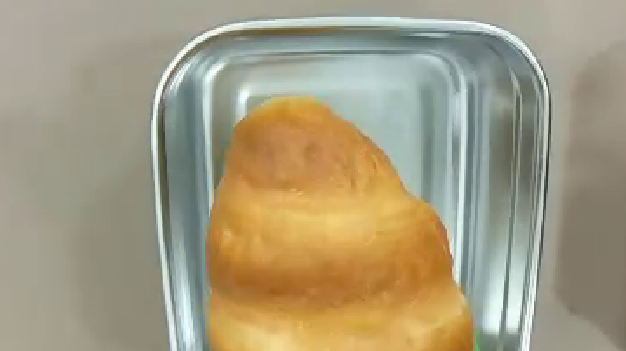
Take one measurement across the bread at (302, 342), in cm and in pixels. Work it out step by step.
Physical size ≈ 4.8 cm
Edge pixels: (209, 342), (473, 342)
Apparent size = 473 − 209 = 264 px
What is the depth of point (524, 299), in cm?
22.3
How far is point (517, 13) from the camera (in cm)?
24.8
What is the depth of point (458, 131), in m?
0.250
